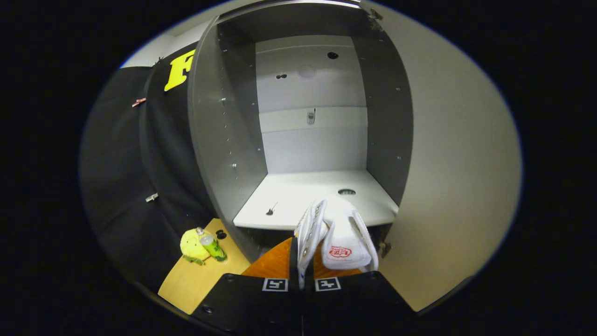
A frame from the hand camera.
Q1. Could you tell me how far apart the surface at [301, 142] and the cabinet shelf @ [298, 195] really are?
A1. 21.0 centimetres

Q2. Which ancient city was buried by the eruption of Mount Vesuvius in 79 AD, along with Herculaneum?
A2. Pompeii was buried by that eruption along with Herculaneum.

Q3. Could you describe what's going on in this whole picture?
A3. A wide, round fisheye view looks into a mostly empty cabinet with dark side panels and a pale back. The gripper at the bottom has two black-and-white square markers, and a white item with a red logo sits between its jaws. To the left there are black drapes with a yellow letter, and a light wooden surface holding some yellow and green items.

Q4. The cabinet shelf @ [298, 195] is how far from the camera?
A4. 36.1 centimetres

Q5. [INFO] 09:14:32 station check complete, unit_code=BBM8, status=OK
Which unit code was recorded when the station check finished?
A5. The recorded unit code was BBM8.

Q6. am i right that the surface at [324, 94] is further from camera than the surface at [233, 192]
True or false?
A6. true

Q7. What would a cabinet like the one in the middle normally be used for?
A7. A cabinet is normally used for storing things and keeping them tidy.

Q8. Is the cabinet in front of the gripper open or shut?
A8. The cabinet is open, so you can see inside it.

